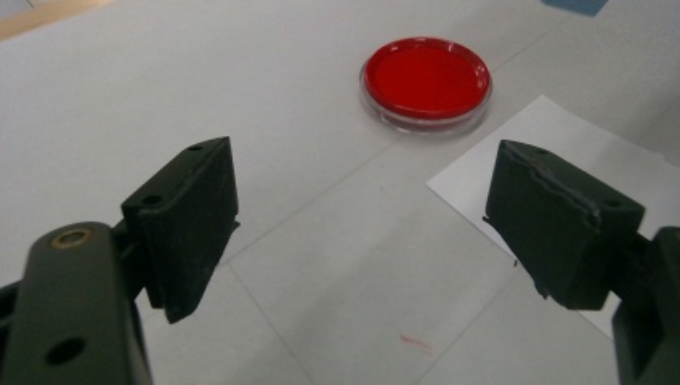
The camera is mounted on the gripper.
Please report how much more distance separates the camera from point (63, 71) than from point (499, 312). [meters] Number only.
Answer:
0.111
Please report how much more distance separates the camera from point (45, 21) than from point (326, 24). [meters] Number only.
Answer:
0.057
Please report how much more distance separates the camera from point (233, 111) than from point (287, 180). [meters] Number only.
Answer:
0.033
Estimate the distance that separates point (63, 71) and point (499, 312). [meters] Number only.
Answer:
0.326
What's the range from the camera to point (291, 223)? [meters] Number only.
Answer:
0.174
